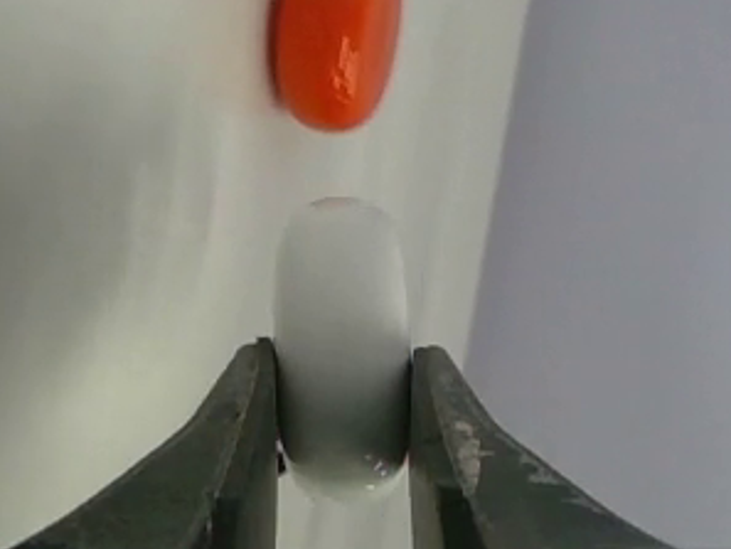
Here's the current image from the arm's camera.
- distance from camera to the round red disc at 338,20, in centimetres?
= 20.3
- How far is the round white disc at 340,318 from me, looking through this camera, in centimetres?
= 13.4
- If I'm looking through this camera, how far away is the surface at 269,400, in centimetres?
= 12.6
